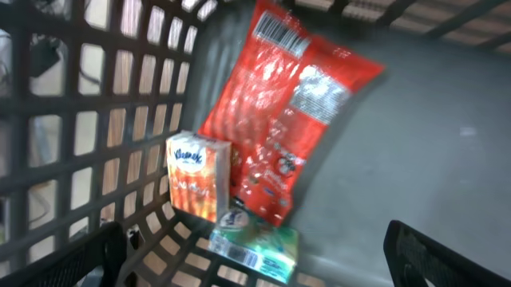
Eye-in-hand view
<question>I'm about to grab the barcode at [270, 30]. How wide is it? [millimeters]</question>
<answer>The width across the barcode at [270, 30] works out to 16 mm.</answer>
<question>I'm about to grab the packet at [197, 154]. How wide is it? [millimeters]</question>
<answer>The width across the packet at [197, 154] works out to 55 mm.</answer>
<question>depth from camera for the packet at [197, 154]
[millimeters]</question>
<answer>In camera coordinates, the packet at [197, 154] has a depth of 209 mm.</answer>
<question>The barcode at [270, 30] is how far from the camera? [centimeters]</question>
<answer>The barcode at [270, 30] has a depth from the camera of 19.4 cm.</answer>
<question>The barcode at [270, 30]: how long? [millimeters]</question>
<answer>The object referred to as the barcode at [270, 30] is roughly 41 mm long.</answer>
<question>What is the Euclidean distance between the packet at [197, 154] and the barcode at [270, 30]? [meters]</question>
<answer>Straight-line distance, the packet at [197, 154] to the barcode at [270, 30]: 0.111 m.</answer>
